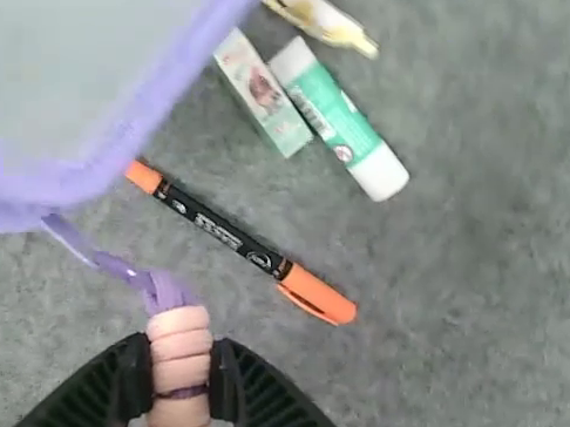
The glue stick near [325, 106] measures 19 mm across.
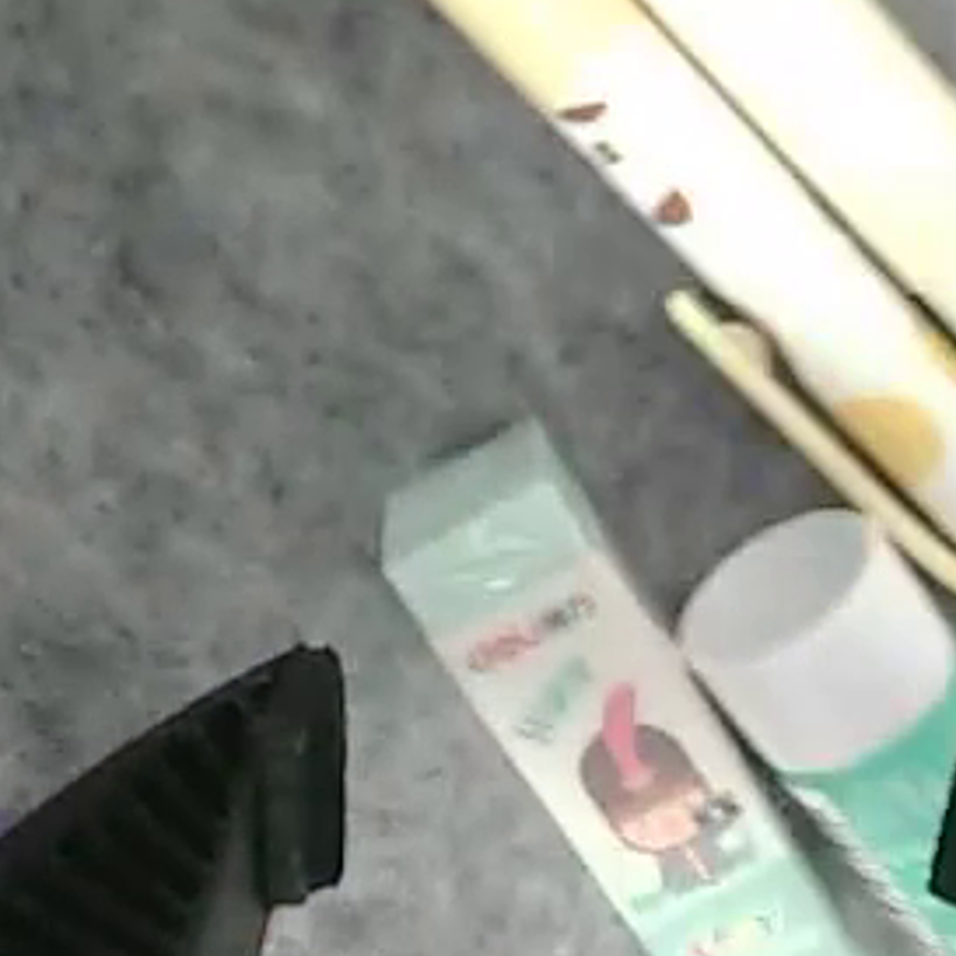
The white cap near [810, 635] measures 19 mm across.
